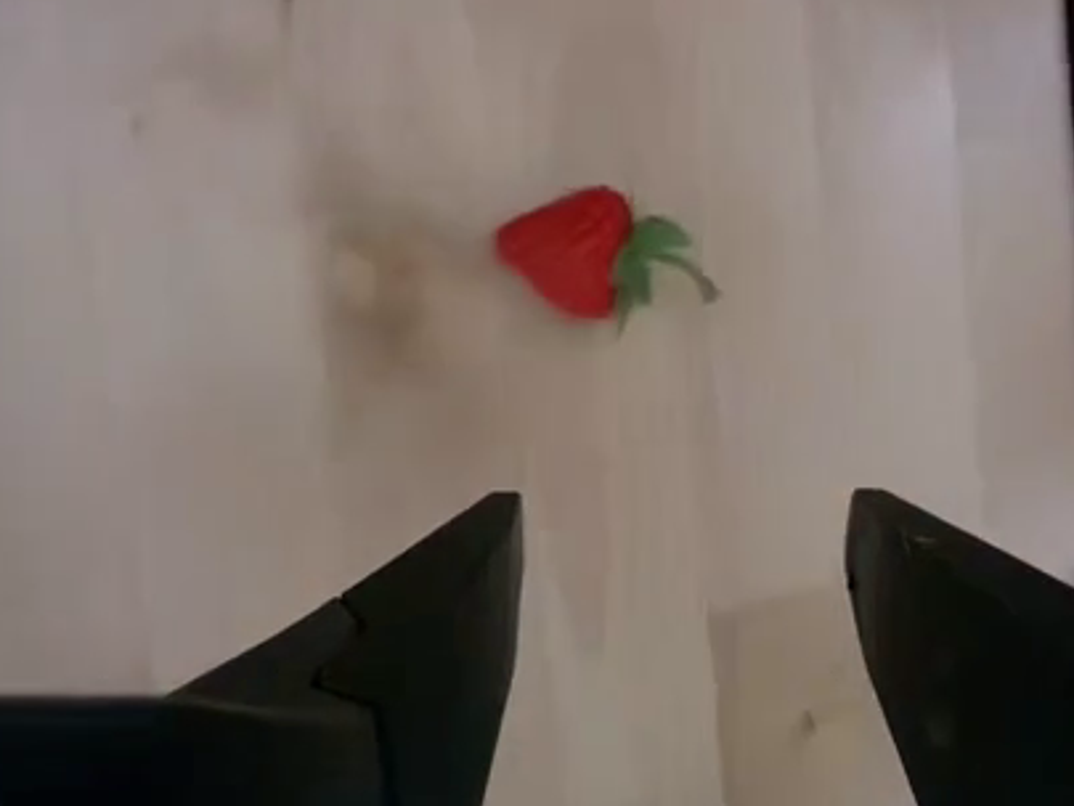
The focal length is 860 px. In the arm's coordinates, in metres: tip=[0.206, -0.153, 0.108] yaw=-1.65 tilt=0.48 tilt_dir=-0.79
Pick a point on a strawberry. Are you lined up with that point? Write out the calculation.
Strawberry: at (576, 250)
Spot straight below the gripper: (482, 459)
Error right in the picture ≈ 0.018 m
Error up in the picture ≈ 0.051 m
Picture right, in the arm's axes = (cos(yaw), sin(yaw)) = (cos(-1.65), sin(-1.65)) = (-0.079, -0.997)
Picture up, in the arm's axes = (-sin(yaw), cos(yaw)) = (0.997, -0.079)
Move = error right × picture right + error up × picture up = 0.018 × (-0.079, -0.997) + 0.051 × (0.997, -0.079) = (0.049, -0.022) m
Goal = tip + move = (0.206, -0.153) + (0.049, -0.022) = (0.255, -0.175) m
Distance to move = √(0.049² + (-0.022)²) = 0.054 m
Lined up (within 0.02 m)? 0.054 ≥ 0.02, so no
